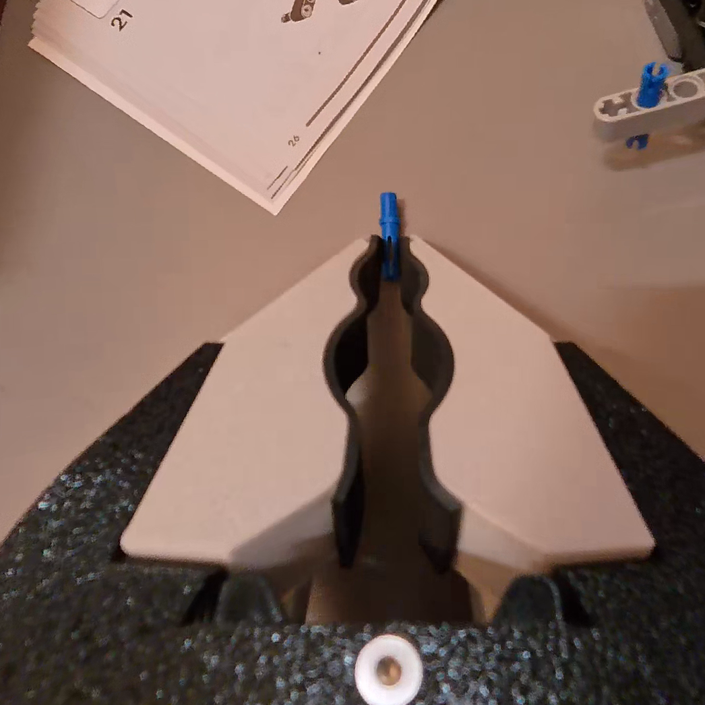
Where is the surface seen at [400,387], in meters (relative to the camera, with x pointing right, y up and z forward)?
(0.014, -0.008, 0.146)

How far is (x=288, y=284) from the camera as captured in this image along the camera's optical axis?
0.521 feet

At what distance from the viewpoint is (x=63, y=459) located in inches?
6.63

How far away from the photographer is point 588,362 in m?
0.090

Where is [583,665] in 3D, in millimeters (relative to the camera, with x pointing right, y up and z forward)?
(22, -29, 52)

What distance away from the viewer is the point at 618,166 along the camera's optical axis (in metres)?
0.139

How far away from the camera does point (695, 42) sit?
0.121 metres

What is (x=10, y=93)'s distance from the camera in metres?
0.198

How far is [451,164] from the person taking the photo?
151 mm

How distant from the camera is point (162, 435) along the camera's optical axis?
8.3 cm

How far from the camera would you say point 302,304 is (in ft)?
0.351

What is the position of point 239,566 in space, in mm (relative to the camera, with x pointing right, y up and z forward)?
(-13, -24, 67)
